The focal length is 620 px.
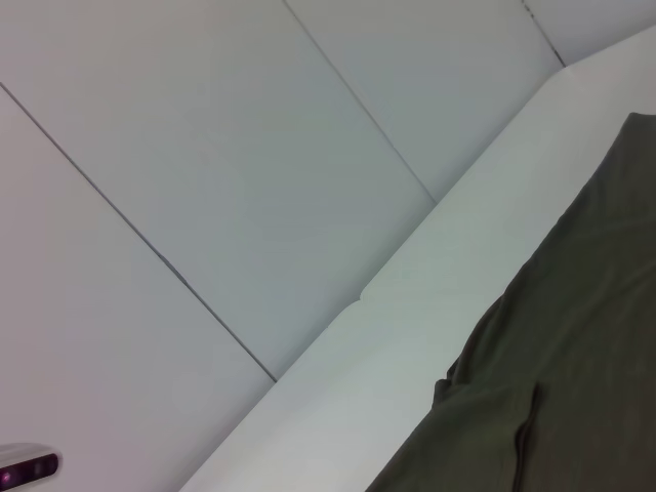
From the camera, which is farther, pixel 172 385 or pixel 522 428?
pixel 172 385

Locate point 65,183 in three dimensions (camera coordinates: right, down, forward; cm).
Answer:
(-32.0, -7.7, 74.7)

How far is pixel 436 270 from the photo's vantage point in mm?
775

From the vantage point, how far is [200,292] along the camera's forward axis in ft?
2.676

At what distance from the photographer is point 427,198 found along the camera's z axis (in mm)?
1003

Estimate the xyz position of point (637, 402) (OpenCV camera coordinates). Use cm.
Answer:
(18.3, 9.3, 37.9)

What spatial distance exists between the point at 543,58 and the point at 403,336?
0.686 metres

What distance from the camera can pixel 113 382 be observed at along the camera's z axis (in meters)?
0.756

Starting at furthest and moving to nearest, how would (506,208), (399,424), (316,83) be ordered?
(316,83) > (506,208) > (399,424)

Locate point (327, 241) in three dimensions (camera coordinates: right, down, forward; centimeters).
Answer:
(-0.9, -1.1, 91.0)

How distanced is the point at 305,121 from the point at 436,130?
0.236 metres

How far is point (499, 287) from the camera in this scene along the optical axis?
62.3 cm

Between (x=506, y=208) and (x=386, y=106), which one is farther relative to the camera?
(x=386, y=106)

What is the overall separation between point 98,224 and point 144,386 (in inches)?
8.15

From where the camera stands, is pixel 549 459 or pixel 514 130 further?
pixel 514 130

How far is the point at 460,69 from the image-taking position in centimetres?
104.2

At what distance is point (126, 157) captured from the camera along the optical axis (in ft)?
2.568

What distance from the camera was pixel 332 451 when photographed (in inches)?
23.16

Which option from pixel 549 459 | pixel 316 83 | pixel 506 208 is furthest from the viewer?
pixel 316 83

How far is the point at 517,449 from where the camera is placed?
0.415m

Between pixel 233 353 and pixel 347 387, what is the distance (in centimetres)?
21.5

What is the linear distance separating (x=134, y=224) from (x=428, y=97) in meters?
0.511

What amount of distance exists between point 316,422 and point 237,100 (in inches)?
17.67
